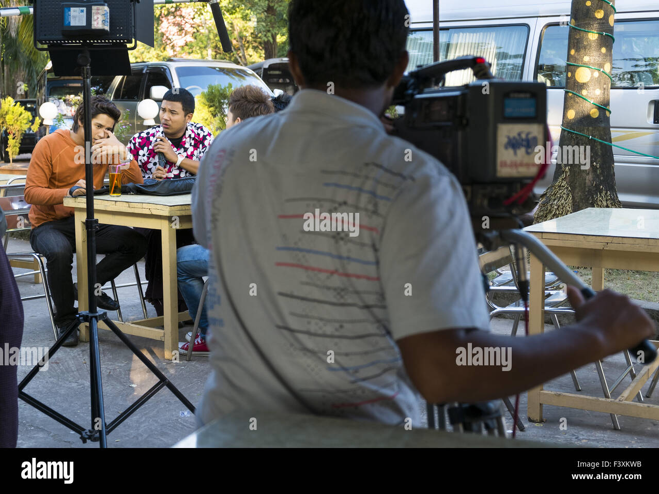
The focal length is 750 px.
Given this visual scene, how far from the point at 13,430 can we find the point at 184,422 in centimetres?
115

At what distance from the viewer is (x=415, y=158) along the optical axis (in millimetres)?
1184

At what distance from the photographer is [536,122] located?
125cm

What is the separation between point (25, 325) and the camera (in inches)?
209

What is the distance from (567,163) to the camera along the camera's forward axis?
625 cm

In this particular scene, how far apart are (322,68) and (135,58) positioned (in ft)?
78.0

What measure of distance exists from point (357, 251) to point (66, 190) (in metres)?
4.13

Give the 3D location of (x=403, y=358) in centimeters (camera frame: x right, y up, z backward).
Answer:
(12, -17, -116)

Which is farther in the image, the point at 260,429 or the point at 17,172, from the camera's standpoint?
the point at 17,172

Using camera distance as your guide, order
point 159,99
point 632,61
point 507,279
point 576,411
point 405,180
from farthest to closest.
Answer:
point 159,99
point 632,61
point 507,279
point 576,411
point 405,180

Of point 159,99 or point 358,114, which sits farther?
point 159,99

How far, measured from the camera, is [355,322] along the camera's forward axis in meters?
1.22

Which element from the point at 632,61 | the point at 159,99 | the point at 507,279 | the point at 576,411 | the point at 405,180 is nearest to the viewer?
the point at 405,180

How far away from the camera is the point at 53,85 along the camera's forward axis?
12.7 meters

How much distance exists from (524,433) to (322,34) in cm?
266

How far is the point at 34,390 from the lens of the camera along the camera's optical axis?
13.1 ft

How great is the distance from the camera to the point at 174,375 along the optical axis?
4237 millimetres

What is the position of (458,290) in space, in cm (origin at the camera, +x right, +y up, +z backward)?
(19, -6, -111)

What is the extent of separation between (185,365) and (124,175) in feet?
5.22

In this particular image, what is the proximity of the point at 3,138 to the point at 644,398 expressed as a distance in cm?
1063

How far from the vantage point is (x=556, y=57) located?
8.68m

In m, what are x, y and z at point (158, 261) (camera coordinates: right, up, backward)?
(-1.18, -0.10, -5.14)

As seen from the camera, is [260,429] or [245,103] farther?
[245,103]
